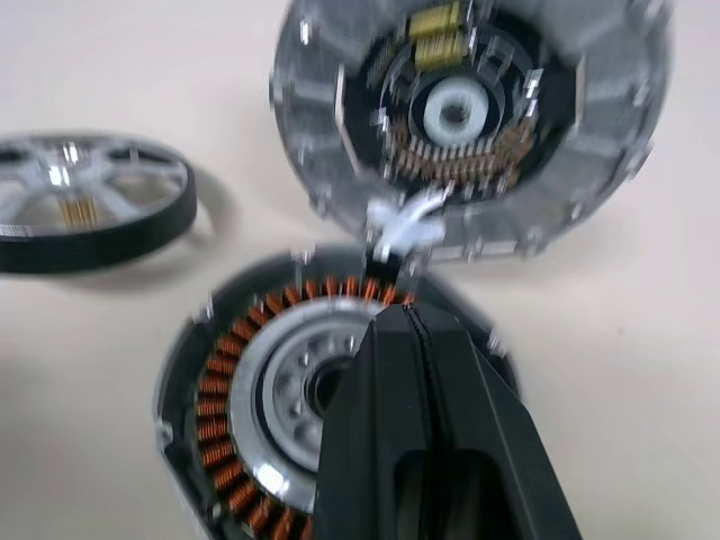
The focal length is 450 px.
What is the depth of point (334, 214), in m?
0.133
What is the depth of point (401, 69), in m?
0.107
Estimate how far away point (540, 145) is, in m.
0.115
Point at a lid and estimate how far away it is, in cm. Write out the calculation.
Position in the image: (515, 106)
Edges: (279, 129), (653, 129)
Size in pixels = 653 - 279 = 374 px
True size ≈ 9.1 cm
Distance = focal length · true size / size in pixels = 450 · 9.1 / 374 = 10.9 cm
